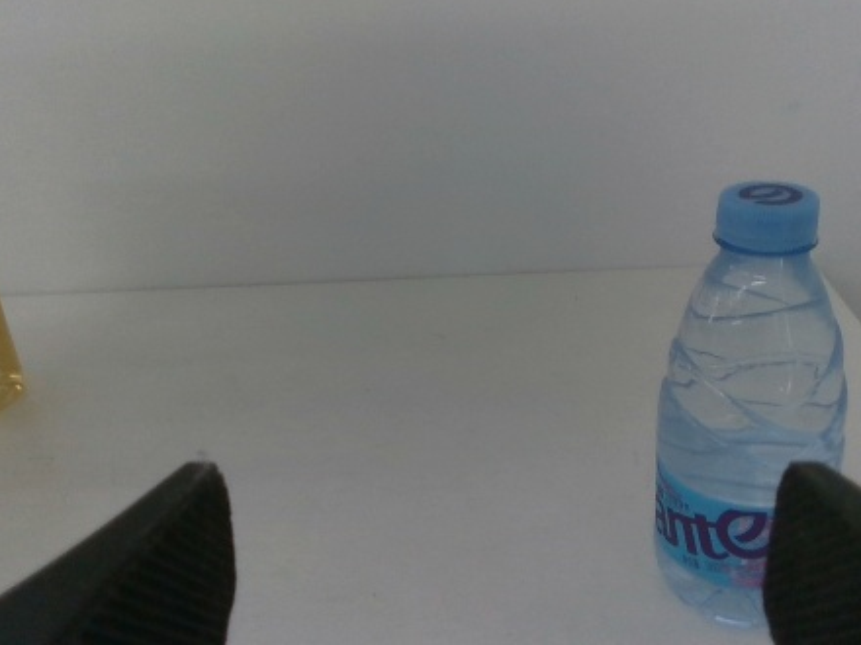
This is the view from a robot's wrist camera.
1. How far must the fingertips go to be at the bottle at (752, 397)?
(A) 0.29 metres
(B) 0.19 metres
(B) 0.19 metres
